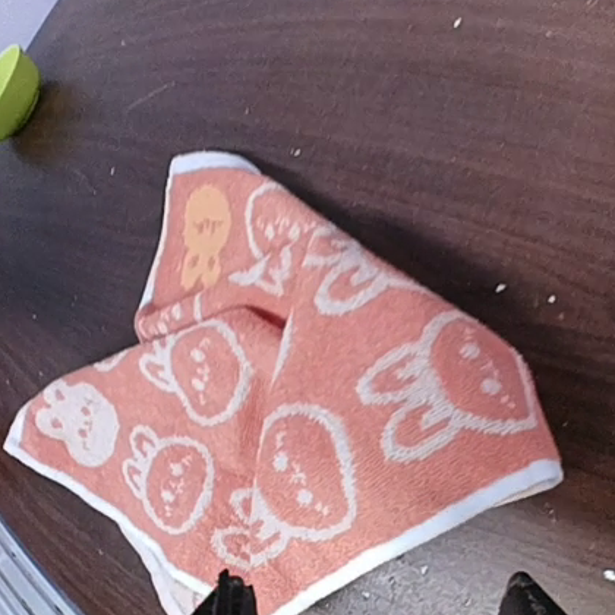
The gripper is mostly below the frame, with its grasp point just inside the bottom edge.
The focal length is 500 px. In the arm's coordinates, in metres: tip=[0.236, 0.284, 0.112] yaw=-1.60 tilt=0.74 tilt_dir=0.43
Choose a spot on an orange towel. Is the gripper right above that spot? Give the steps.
Orange towel: pixel (306, 418)
Where the gripper would land: (473, 527)
Offset right in the image ≈ -0.047 m
Offset up in the image ≈ 0.044 m
Image right, in the arm's axes = (cos(yaw), sin(yaw)) = (cos(-1.60), sin(-1.60)) = (-0.029, -1.000)
Image up, in the arm's axes = (-sin(yaw), cos(yaw)) = (1.000, -0.029)
Move = offset right * image right + offset up * image up = -0.047 * (-0.029, -1.000) + 0.044 * (1.000, -0.029) = (0.045, 0.046) m
Target = tip + move = (0.236, 0.284) + (0.045, 0.046) = (0.281, 0.330) m
Distance to move = sqrt(0.045^2 + 0.046^2) = 0.064 m
Lined up (within 0.02 m)? 0.064 >= 0.02, so no
